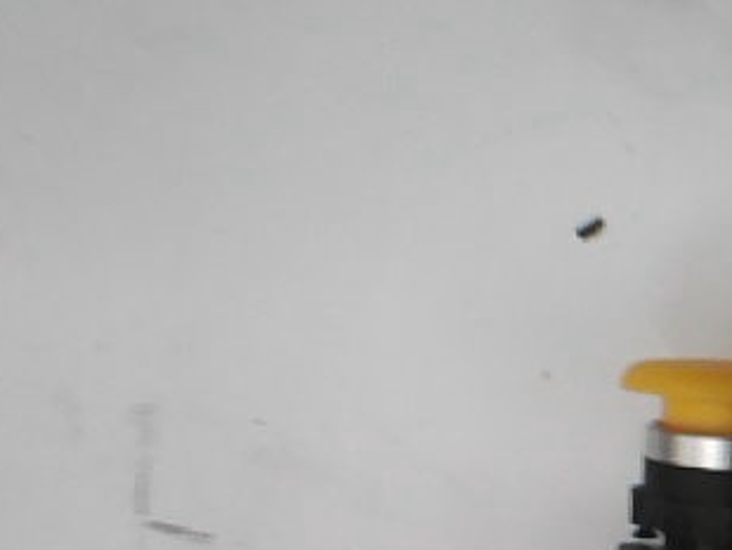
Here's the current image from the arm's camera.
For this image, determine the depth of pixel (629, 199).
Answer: 23.2 cm.
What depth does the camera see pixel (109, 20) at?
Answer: 28.5 cm.
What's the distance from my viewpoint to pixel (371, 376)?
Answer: 25.2 cm.
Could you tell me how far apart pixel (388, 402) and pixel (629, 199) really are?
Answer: 6.7 cm.
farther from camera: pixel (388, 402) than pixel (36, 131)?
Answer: No.
